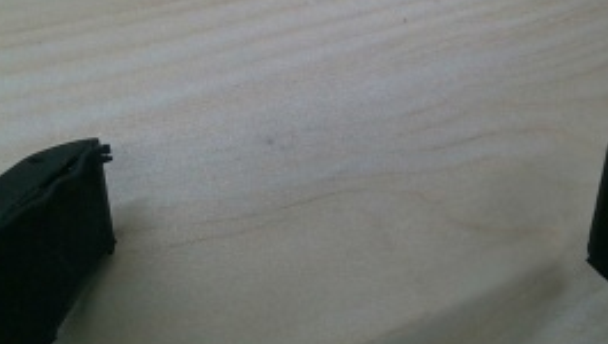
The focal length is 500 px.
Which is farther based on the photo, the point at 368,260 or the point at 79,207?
the point at 368,260

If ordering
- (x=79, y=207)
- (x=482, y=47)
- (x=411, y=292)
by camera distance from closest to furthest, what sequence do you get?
1. (x=79, y=207)
2. (x=411, y=292)
3. (x=482, y=47)

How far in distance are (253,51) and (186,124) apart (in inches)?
0.95

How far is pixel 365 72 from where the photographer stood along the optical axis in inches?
4.64

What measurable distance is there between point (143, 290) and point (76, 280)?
0.022 meters

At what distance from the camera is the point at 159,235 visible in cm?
10.2

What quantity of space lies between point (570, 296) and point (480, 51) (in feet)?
0.197

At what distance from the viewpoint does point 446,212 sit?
0.108 metres

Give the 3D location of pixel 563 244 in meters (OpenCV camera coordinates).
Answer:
(0.056, 0.015, 0.107)

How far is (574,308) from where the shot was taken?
0.103 m

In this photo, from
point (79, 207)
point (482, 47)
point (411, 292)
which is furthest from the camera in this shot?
point (482, 47)

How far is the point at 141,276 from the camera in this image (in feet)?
0.324

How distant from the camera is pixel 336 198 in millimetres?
107

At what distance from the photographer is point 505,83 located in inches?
4.72

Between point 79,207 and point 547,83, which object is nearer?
point 79,207

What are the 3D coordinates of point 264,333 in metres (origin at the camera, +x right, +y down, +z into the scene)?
(-0.007, 0.031, 0.097)

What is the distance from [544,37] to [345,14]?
0.052m

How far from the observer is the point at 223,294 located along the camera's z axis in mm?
99

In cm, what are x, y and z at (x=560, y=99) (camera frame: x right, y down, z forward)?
(6.3, -1.8, 12.0)

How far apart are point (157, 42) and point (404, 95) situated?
60 mm

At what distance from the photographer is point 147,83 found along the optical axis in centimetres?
11.2

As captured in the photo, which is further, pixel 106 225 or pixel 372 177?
pixel 372 177
